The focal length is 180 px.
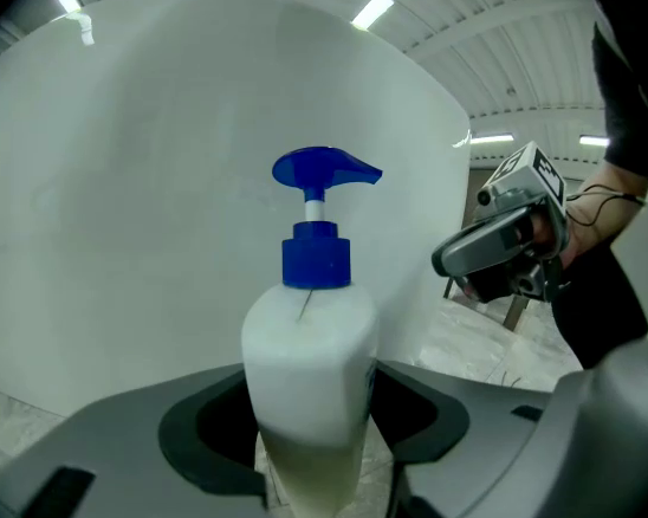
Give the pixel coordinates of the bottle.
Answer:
(311, 360)

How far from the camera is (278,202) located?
0.191m

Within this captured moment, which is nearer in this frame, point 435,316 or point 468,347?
point 468,347

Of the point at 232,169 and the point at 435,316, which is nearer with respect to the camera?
the point at 232,169

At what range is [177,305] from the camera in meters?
0.157

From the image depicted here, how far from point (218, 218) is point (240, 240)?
3.3 cm

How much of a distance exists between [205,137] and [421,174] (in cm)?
32.9

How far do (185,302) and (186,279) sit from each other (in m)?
0.026

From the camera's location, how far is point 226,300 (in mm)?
179

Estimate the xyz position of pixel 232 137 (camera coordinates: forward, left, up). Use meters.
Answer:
(0.165, 0.099, 0.136)

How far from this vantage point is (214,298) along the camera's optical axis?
17.3 centimetres

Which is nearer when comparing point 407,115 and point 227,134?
point 227,134

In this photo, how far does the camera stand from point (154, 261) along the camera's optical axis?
0.477ft

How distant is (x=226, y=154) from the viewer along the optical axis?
0.539 ft

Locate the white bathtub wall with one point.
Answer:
[114, 206]

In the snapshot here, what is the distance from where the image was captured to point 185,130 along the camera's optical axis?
0.468 ft

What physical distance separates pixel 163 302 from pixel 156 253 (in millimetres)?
54

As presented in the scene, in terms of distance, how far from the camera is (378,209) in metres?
0.253

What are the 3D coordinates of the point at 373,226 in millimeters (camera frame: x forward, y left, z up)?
(253, -71, 47)
